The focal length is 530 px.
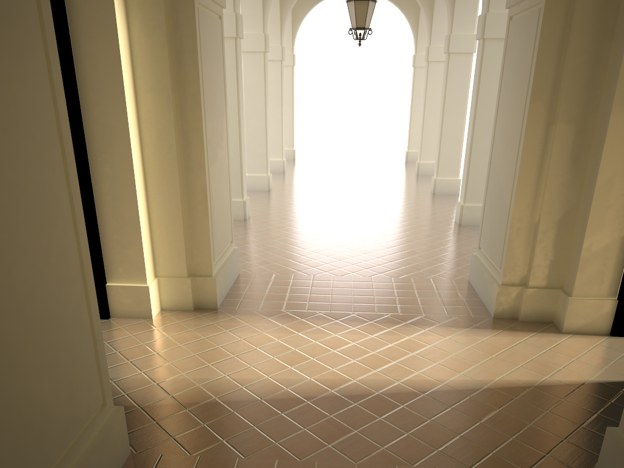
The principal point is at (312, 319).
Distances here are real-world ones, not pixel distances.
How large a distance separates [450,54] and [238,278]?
953 centimetres

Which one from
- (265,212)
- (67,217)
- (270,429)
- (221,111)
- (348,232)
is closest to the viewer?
(67,217)

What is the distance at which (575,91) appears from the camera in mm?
5609

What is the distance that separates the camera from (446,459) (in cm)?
410

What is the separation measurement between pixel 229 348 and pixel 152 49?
10.9 feet

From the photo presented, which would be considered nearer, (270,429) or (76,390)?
(76,390)

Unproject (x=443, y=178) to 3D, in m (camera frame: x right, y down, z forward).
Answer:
(3.65, -3.92, 14.84)

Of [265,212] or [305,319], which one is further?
[265,212]

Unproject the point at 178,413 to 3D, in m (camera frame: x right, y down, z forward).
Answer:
(-1.16, 0.82, 4.65)

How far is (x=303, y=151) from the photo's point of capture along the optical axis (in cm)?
2568

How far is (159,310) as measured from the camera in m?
6.79

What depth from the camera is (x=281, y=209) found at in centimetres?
1278

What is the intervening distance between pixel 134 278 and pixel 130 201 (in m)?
0.93

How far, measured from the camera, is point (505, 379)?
5.26 metres

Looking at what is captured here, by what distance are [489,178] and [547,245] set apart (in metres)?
1.50

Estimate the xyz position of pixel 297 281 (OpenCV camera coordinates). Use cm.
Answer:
(-22, -56, 795)

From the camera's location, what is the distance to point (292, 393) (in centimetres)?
498

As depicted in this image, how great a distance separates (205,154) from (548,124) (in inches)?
152

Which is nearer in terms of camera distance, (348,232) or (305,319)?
(305,319)

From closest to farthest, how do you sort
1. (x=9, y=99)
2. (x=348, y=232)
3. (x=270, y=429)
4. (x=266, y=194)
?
(x=9, y=99)
(x=270, y=429)
(x=348, y=232)
(x=266, y=194)

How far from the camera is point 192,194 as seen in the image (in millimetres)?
6389

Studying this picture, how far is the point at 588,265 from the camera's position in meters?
6.02

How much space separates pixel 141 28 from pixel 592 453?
592 centimetres
